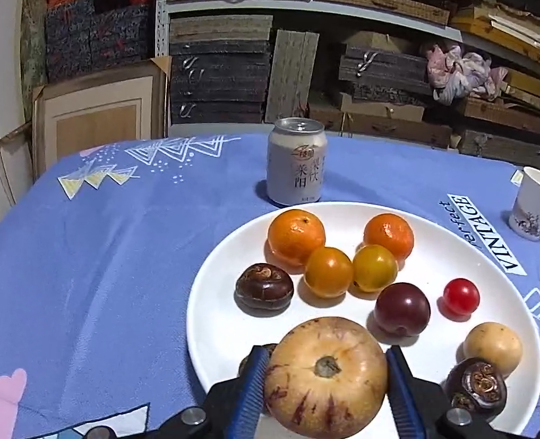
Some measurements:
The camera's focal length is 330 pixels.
Prompt: Length of the straight line joining the point at (x=445, y=126) and the point at (x=357, y=61)? I need it in centimeters.
Response: 48.2 cm

Prompt: what's the real distance the point at (x=234, y=81) to the point at (x=132, y=290)
I need it in centimeters.
Response: 114.6 cm

Prompt: Is it the case that the point at (x=357, y=61) is closer to the camera than the point at (x=144, y=147)? Reply YES or NO.
Response: NO

Prompt: When you look at this photo, can you tell me which of the two, the point at (x=234, y=81) or the point at (x=132, y=290), is positioned farther away from the camera that took it?
Response: The point at (x=234, y=81)

Prompt: Which one is more in the foreground, the point at (x=151, y=313) or the point at (x=445, y=126)?
Response: The point at (x=151, y=313)

Prompt: does the camera sit more than 40 cm from the point at (x=256, y=294)
Reply YES or NO.
Response: NO

Prompt: How much is the distance from the point at (x=151, y=313) to the point at (x=144, y=147)? I need it in centimeters.
Response: 35.7 cm

